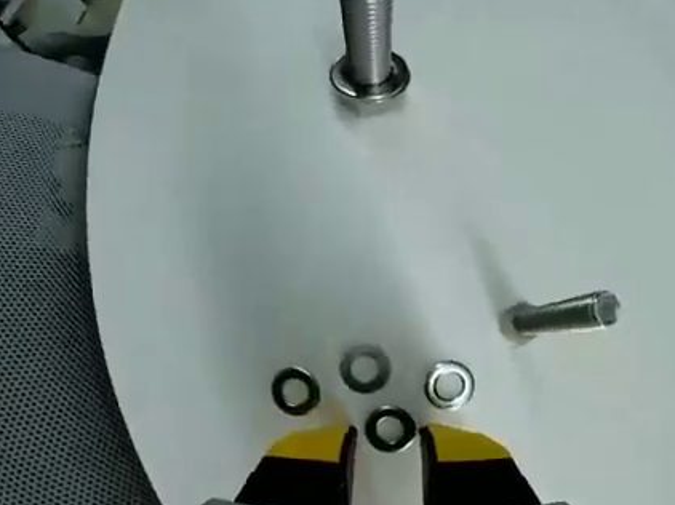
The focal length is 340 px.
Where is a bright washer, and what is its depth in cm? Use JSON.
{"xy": [448, 385], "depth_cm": 12.6}
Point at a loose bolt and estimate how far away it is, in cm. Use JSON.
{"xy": [563, 317], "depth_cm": 8.6}
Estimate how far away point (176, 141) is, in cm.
15.1
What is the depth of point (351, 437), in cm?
10.1
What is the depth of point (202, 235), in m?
0.14
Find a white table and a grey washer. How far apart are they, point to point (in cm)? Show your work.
White table: pixel (605, 120), depth ≈ 14.7 cm
Grey washer: pixel (365, 369), depth ≈ 12.8 cm
Difference across the image ≈ 18.9 cm
Depth difference = 14.7 − 12.8 = 1.9 cm
Distance = √(difference across the image² + depth difference²) = √(18.9² + 1.9²) = 19.0 cm
